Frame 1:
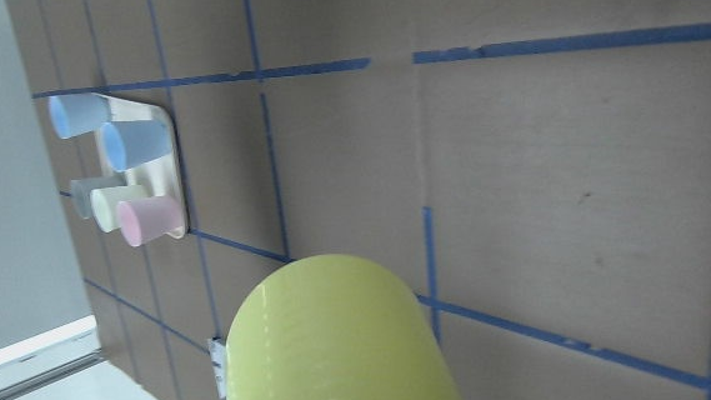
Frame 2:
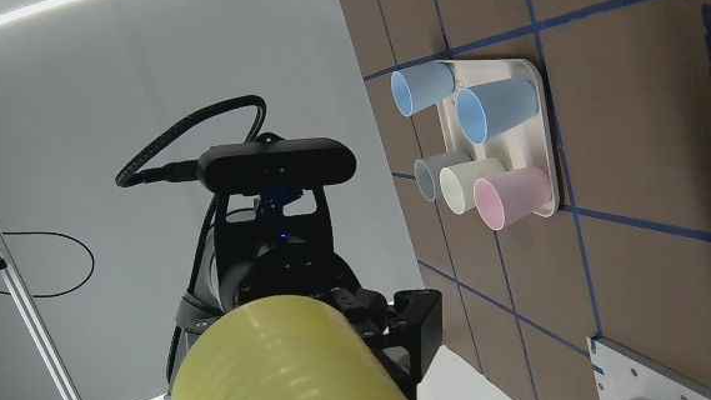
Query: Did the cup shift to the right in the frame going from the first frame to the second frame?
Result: yes
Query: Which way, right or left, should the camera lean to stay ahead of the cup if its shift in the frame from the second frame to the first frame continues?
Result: left
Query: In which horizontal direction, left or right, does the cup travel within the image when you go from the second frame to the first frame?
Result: left
